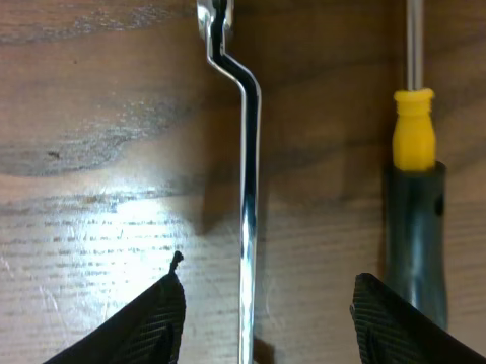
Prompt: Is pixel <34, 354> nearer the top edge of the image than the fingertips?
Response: No.

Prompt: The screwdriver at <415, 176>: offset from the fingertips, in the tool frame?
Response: Right: 4.5 cm, up: 3.1 cm and forward: 1.9 cm.

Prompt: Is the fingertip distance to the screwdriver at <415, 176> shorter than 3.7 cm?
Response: No.

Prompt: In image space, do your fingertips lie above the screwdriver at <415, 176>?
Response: No.

